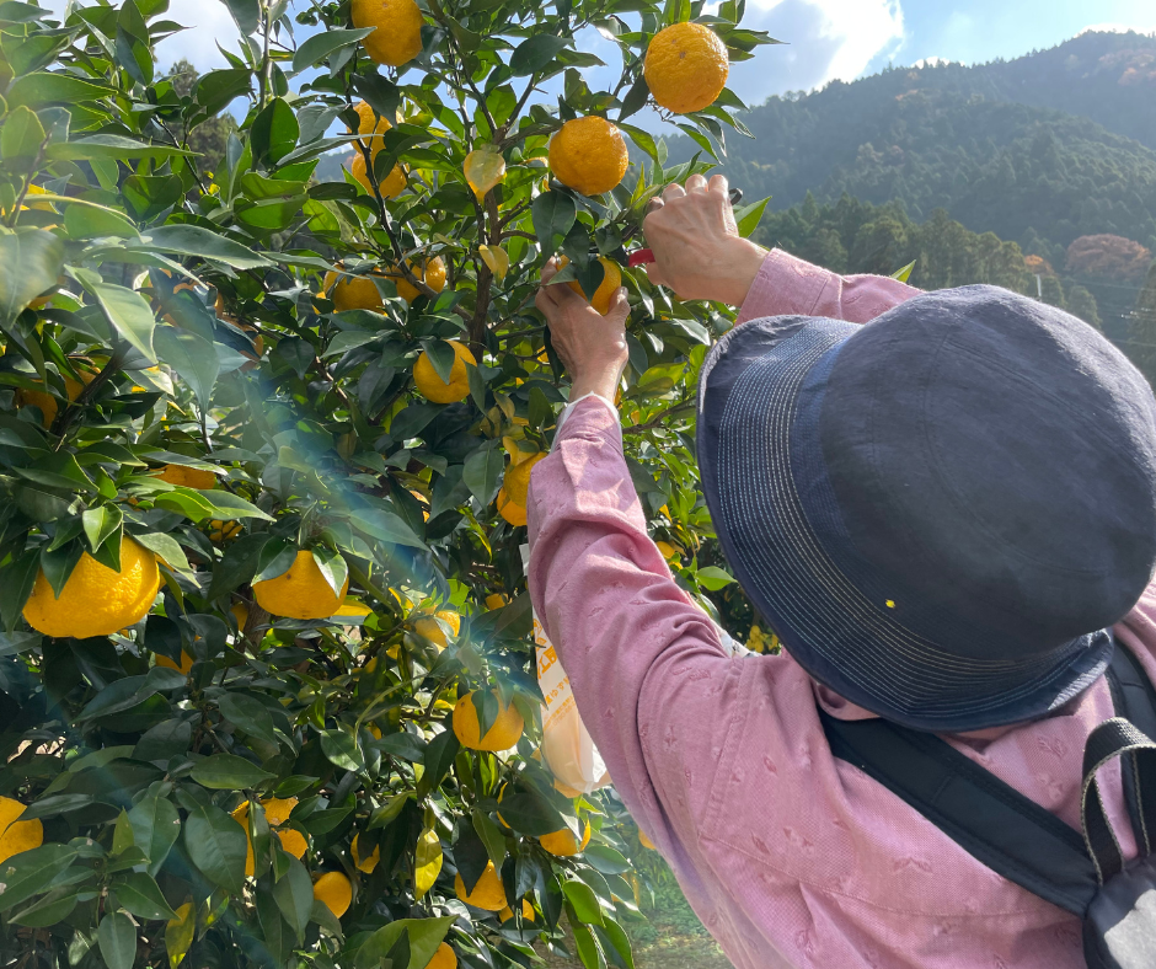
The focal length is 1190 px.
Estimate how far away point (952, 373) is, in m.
0.68
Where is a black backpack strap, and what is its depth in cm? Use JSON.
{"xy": [972, 808], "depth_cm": 67.2}
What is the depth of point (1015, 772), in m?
0.69
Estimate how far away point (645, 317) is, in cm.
116.4
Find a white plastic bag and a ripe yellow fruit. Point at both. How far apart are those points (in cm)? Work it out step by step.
White plastic bag: at (563, 719), depth ≈ 105.9 cm
Ripe yellow fruit: at (96, 595), depth ≈ 78.4 cm
Gap across the image ≈ 33.4 cm
Depth gap = 105.9 − 78.4 = 27.5 cm
Distance = √(gap across the image² + depth gap²) = √(33.4² + 27.5²) = 43.3 cm
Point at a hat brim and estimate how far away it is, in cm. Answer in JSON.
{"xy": [804, 561], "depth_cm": 72.4}
